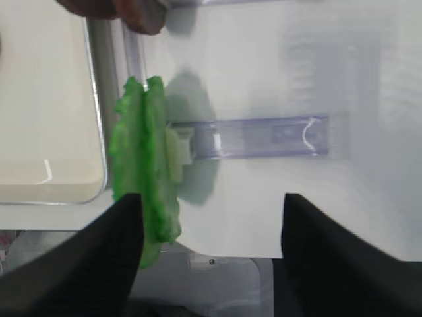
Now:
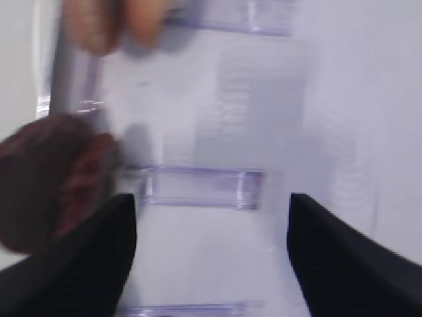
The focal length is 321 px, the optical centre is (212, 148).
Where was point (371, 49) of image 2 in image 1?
out of view
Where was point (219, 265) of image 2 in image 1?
[275, 74]
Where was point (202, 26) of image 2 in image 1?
out of view
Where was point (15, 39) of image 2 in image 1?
out of view
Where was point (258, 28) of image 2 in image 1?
out of view
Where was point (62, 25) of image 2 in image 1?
out of view
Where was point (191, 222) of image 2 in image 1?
[239, 24]
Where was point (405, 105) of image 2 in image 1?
out of view
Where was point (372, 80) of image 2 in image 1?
out of view
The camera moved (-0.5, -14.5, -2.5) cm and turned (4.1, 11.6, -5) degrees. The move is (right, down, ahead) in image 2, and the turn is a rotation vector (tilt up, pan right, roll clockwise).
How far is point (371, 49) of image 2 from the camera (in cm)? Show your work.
In image 1: out of view, so can't triangulate
Depth ≈ 27.0 cm
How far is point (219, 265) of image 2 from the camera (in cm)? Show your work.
In image 1: (275, 74)
Lens distortion: small
Without the rotation = (275, 74) rotated by (-4.1, -11.6, 5) degrees = (214, 102)
Disparity in y = 102 - 265 = -163 px
Pixels from centre = 102 - 148 = -46 px
Depth = (focal length · move down - pixels from centre · move ahead) / disparity = (321 · (-14.5) - (-46) · (-2.5)) / (-163) = (-4654.5 - 115) / (-163) = -4769.5 / (-163) = 29.3 cm
